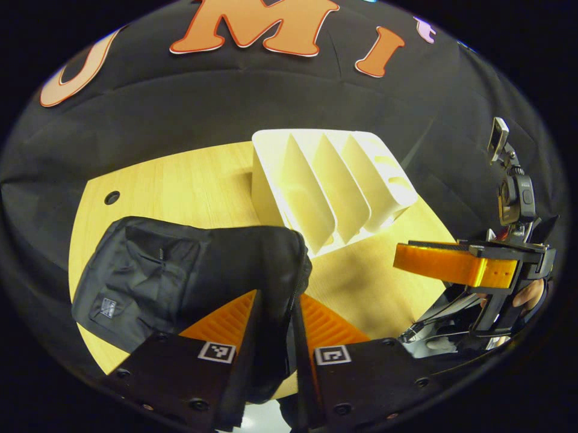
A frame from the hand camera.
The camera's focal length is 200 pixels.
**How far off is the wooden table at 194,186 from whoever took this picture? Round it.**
About 18 inches from the camera.

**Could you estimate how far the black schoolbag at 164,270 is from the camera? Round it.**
Depth: 10 inches.

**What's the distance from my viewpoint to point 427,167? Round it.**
I'd say 34 inches.

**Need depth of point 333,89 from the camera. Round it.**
It's 19 inches away.

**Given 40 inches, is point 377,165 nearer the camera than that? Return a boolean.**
true

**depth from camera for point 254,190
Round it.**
16 inches.

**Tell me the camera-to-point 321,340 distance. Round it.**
3 inches.

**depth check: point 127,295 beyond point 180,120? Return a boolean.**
false

